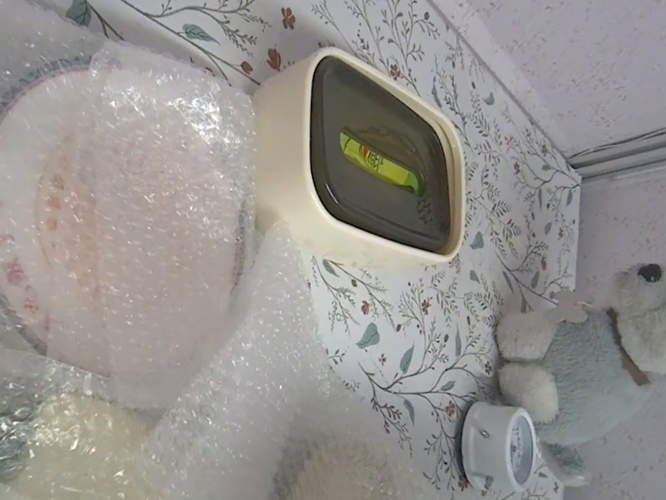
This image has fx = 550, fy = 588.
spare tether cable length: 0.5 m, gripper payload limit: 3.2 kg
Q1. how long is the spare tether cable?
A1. The spare tether cable is 0.5 m long.

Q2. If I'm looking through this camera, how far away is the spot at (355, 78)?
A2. 43.3 centimeters.

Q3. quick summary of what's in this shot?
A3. A floral-patterned surface holds a cream container with a dark lid, some items in bubble wrap, a small round white object and a plush toy.

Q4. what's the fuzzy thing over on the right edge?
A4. It's a grey and white plush animal.

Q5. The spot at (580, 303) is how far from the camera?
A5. 62.8 centimeters.

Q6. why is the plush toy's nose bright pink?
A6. It isn't, the nose is black.

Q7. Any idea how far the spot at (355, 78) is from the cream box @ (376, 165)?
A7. 6.0 centimeters.

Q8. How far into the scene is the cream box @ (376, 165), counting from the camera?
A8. 44.1 centimeters.

